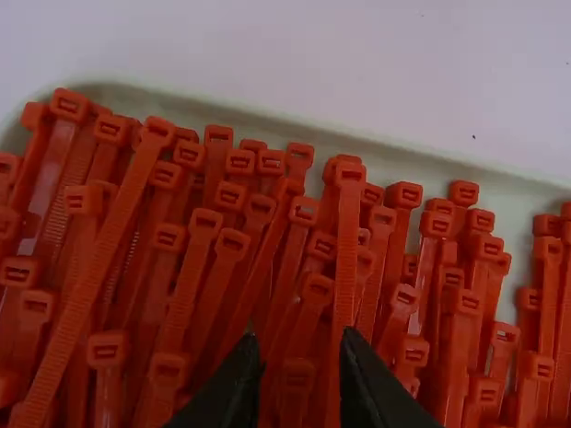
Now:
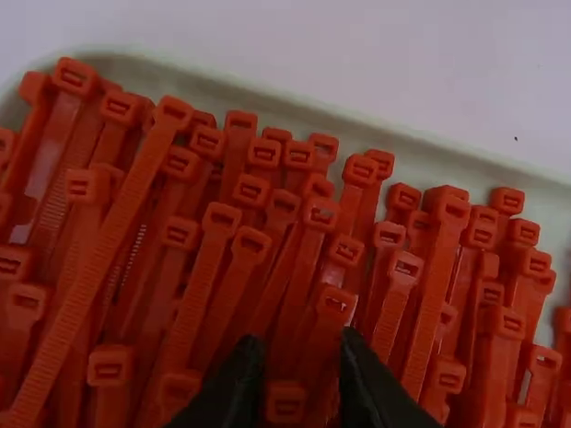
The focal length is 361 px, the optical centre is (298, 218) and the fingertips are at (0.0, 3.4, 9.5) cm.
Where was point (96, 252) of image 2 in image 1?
[94, 258]
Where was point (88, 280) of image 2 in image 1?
[89, 284]
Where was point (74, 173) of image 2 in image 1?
[71, 189]
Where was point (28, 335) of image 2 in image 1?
[38, 336]
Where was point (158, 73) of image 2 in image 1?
[144, 96]
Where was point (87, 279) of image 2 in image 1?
[88, 283]
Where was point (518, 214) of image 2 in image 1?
[474, 205]
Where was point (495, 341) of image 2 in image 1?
[456, 319]
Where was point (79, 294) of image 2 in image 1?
[81, 297]
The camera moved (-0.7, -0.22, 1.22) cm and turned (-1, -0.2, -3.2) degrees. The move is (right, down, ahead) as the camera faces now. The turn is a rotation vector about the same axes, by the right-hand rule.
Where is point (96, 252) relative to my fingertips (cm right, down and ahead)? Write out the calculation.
Same point in image 1: (94, 258)
Lens distortion: small
With the camera's turn undone = (94, 258) rotated by (1, 0.2, 3.2) degrees = (94, 240)
Parallax in y = 240 - 252 = -12 px
Pixels from centre = 240 - 218 = 22 px
Depth = (focal length · move down - pixels from centre · move ahead) / parallax = (361 · (-0.22) - 22 · 1.22) / (-12) = (-79.42 - 26.84) / (-12) = -106.26 / (-12) = 8.9 cm
Right of the camera = (x - centre x) · depth / focal length = (96 - 298) · 8.9 / 361 = -5.0 cm
Down from the camera = (y - centre y) · depth / focal length = (252 - 218) · 8.9 / 361 = 0.8 cm
Offset = (right, down, depth) - fingertips = (-5.0, 0.8, 8.9) - (0.0, 3.4, 9.5) = (-5.0, -2.6, -0.6) cm
Would the fingertips close on that exact spot? no
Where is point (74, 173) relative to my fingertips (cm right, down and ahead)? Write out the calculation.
Same point in image 1: (71, 189)
Lens distortion: small
With the camera's turn undone = (71, 189) rotated by (1, 0.2, 3.2) degrees = (74, 170)
Parallax in y = 170 - 173 = -3 px, too small to triangulate
Estimated depth ≈ 8.5 cm
Right of the camera = (x - centre x) · depth / focal length = (74 - 298) · 8.5 / 361 = -5.3 cm
Down from the camera = (y - centre y) · depth / focal length = (173 - 218) · 8.5 / 361 = -1.1 cm
Offset = (right, down, depth) - fingertips = (-5.3, -1.1, 8.5) - (0.0, 3.4, 9.5) = (-5.3, -4.5, -1.0) cm
Would the fingertips close on that exact spot? no
